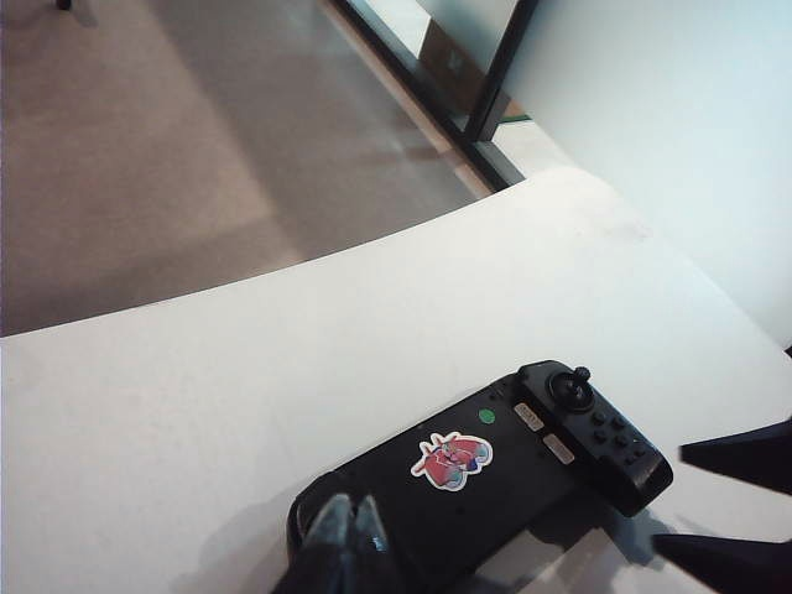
<question>For my lab report, what is the width of the red sticker?</question>
<answer>To grasp the red sticker, the gripper must open about 3.6cm.</answer>
<question>Looking at this photo, what's the depth of the red sticker?</question>
<answer>The camera's distance to the red sticker comes out to 32.0cm.</answer>
<question>depth from camera for the remote control</question>
<answer>The camera is separated from the remote control by 31.1cm.</answer>
